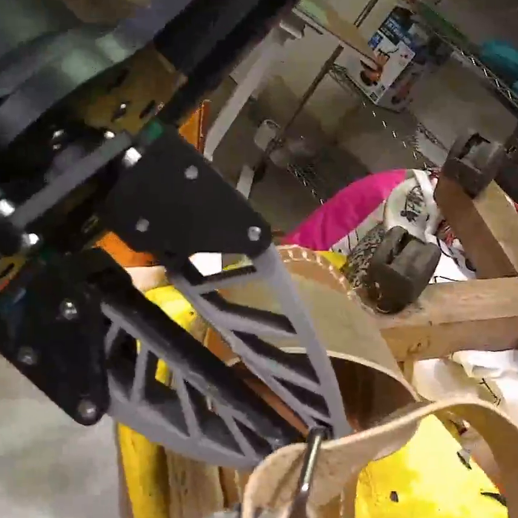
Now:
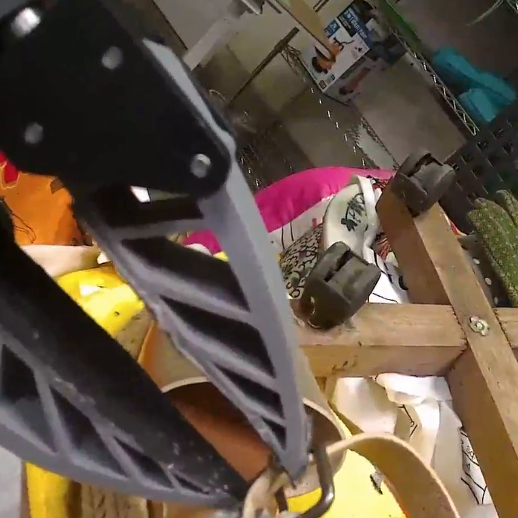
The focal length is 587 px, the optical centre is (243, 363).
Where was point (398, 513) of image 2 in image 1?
[490, 487]
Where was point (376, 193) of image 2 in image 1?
[432, 183]
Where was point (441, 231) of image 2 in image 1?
[501, 207]
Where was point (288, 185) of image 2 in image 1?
[348, 194]
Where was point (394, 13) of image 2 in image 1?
[435, 14]
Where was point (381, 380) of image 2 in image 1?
[457, 357]
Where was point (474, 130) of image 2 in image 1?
out of view
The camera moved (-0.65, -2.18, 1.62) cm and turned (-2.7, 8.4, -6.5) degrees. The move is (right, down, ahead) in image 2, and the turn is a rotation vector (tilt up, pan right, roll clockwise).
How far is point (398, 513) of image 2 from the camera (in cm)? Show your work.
Match in image 1: (490, 487)
Lens distortion: too large to triangulate
Estimated depth ≈ 37.9 cm
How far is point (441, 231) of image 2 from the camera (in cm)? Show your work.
Match in image 1: (501, 207)
Lens distortion: too large to triangulate
Estimated depth ≈ 47.7 cm
